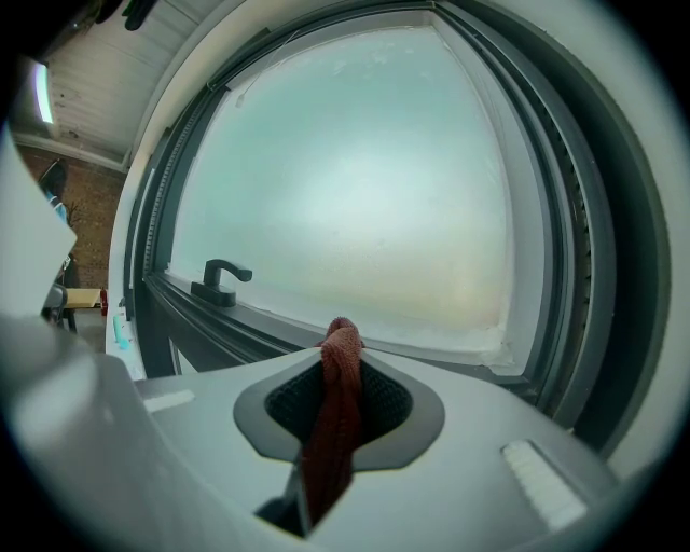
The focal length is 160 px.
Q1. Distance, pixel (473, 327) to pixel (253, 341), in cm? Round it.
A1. 21 cm

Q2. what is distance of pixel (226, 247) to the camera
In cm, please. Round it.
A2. 24 cm

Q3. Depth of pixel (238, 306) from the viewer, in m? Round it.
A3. 0.20 m

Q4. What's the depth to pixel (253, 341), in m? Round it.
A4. 0.13 m

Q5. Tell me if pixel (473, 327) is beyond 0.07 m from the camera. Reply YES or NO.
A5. YES

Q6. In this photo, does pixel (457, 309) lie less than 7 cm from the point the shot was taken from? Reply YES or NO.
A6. NO

